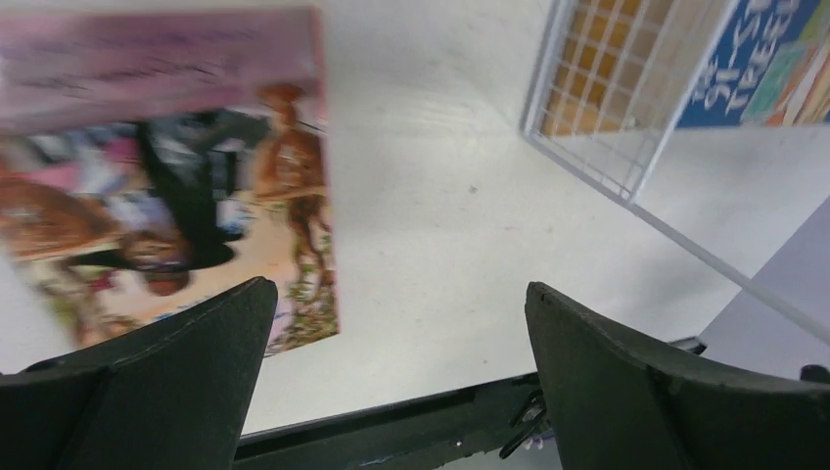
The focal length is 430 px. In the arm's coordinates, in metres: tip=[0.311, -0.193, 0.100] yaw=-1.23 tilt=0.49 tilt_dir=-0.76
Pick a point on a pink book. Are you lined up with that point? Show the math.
Pink book: pixel (165, 180)
Where the gripper would land: (327, 173)
Gap right in the image ≈ -0.071 m
Gap up in the image ≈ 0.013 m
Image right, in the arm's axes = (cos(yaw), sin(yaw)) = (cos(-1.23), sin(-1.23)) = (0.334, -0.942)
Image up, in the arm's axes = (-sin(yaw), cos(yaw)) = (0.942, 0.334)
Move = gap right · image right + gap up · image up = -0.071 · (0.334, -0.942) + 0.013 · (0.942, 0.334) = (-0.011, 0.071) m
Goal = tip + move = (0.311, -0.193) + (-0.011, 0.071) = (0.300, -0.122) m
Length of the move = √((-0.011)² + 0.071²) = 0.072 m
Lined up (within 0.02 m)? 0.072 ≥ 0.02, so no
